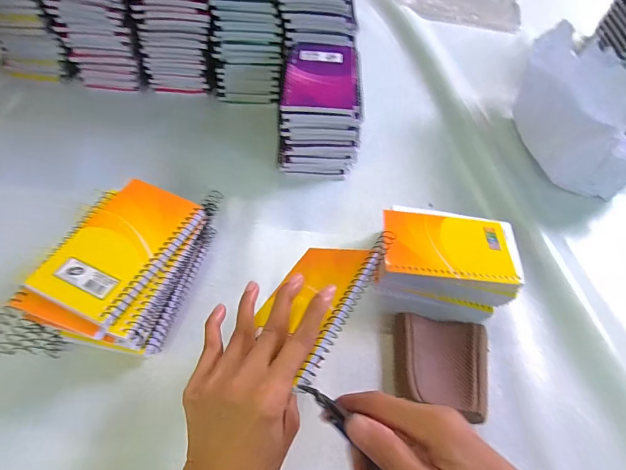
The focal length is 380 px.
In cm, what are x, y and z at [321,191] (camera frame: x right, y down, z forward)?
(1.1, -5.7, 50.1)

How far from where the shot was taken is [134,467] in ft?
1.033

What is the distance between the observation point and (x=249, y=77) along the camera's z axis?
57.1 centimetres

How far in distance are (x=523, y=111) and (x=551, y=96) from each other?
0.053m

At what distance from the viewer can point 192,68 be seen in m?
0.582

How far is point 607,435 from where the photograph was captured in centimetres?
33.6

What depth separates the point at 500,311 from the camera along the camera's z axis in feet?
1.330

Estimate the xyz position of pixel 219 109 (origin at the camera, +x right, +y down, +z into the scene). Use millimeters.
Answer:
(-146, -195, 592)

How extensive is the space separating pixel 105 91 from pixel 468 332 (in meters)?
0.619

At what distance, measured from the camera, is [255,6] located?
497 millimetres

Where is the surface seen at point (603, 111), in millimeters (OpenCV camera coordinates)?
(341, -145, 445)

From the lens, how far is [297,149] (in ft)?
1.564

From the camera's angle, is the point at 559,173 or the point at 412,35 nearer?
the point at 559,173

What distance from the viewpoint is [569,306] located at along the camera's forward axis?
0.405 metres

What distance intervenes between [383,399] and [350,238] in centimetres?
23.7

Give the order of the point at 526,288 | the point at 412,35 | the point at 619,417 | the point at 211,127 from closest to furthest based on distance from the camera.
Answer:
1. the point at 619,417
2. the point at 526,288
3. the point at 211,127
4. the point at 412,35

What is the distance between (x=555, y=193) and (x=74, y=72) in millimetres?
730

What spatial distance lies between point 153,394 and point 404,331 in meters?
0.240

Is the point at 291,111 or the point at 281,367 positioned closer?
the point at 281,367

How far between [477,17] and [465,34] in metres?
0.077

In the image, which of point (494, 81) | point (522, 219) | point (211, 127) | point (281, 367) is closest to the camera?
point (281, 367)

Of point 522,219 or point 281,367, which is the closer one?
point 281,367

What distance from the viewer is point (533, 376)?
1.207 ft
